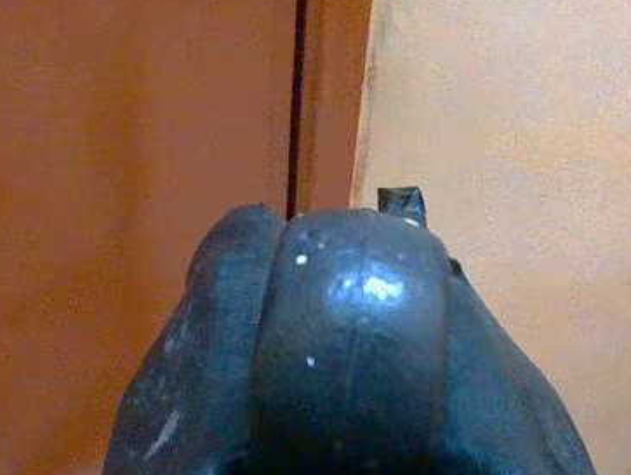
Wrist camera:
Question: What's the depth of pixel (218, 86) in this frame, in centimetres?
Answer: 43.2 cm.

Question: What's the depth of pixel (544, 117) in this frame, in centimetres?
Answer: 48.6 cm.

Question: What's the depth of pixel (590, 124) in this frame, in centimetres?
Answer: 49.7 cm.

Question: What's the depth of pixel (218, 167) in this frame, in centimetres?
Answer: 46.9 cm.

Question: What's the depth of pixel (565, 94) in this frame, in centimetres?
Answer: 47.8 cm.

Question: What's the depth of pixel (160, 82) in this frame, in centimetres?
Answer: 42.3 cm.

